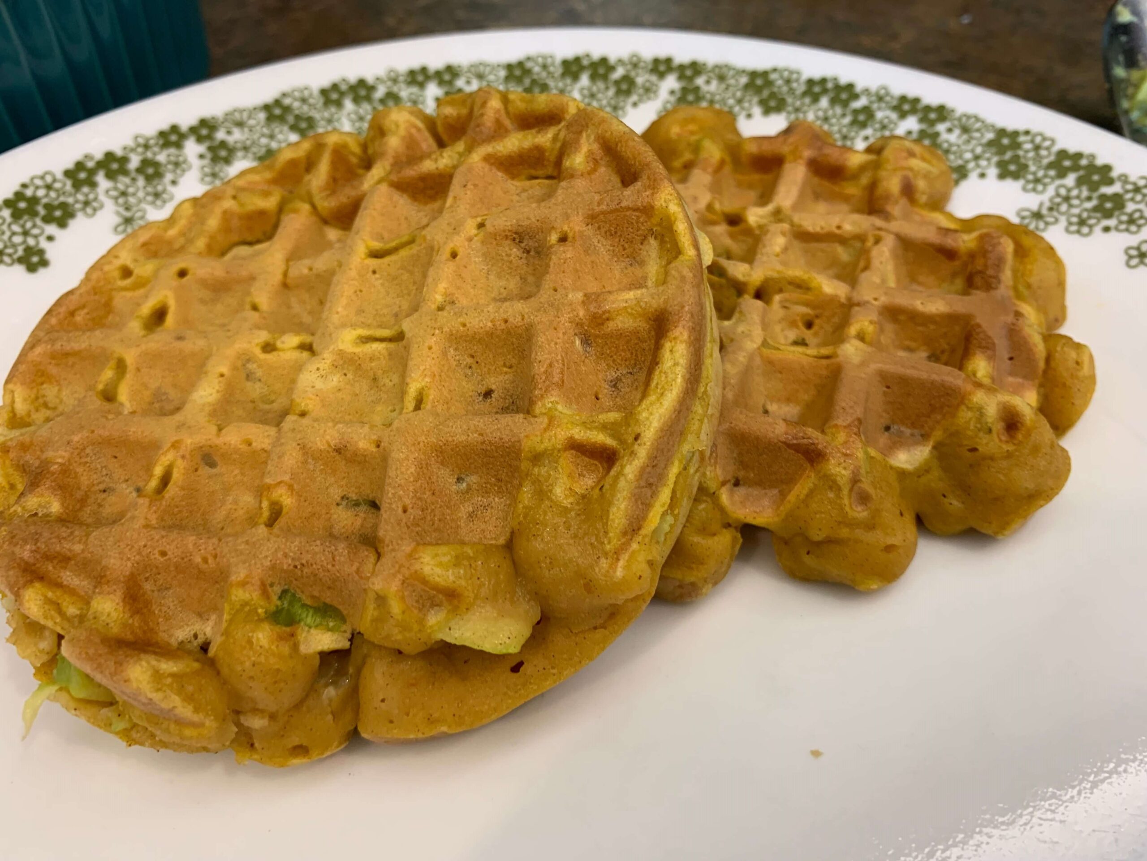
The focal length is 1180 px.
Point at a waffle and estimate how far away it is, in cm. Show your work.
Pixel: (865, 356)
Opposite edges: (793, 125), (906, 566)
Size in the image = sqrt((906 - 793)^2 + (566 - 125)^2) = 455 px
Real size: about 9.5 cm
Distance from the camera = focal length * real size / size in the image = 1180 * 9.5 / 455 = 24.6 cm
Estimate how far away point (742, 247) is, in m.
0.272
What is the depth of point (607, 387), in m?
0.223
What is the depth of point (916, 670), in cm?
22.8
